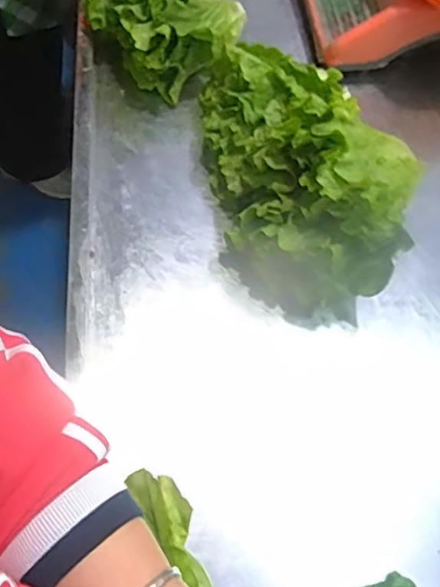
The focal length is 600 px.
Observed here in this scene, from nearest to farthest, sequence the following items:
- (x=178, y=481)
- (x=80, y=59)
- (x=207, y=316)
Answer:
(x=178, y=481)
(x=207, y=316)
(x=80, y=59)

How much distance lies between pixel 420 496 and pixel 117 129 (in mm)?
483

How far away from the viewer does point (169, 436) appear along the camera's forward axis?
0.537 metres

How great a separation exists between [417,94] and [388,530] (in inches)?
20.04

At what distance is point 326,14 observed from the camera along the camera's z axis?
760 millimetres

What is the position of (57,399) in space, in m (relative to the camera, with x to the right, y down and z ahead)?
(-0.089, 0.057, 0.317)

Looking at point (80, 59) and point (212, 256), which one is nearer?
point (212, 256)

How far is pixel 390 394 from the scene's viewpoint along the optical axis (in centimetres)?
56.8

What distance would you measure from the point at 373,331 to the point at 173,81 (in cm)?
35.4

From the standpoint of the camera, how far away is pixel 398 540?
0.508 m

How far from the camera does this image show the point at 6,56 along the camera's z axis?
67.00 inches

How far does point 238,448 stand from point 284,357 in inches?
3.84

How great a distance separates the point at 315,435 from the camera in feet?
1.826

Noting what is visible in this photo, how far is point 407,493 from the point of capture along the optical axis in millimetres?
528

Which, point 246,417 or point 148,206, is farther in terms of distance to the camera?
point 148,206

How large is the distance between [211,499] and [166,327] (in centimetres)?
16.1

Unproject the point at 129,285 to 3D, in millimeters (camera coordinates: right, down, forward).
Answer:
(-90, -8, 583)

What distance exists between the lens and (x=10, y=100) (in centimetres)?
170.3

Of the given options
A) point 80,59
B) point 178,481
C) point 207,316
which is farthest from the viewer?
point 80,59

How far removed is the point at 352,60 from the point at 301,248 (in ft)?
1.042

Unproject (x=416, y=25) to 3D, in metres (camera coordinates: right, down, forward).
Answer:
(0.218, -0.300, 0.690)

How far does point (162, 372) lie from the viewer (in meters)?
0.558

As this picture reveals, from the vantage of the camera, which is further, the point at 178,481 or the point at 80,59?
the point at 80,59
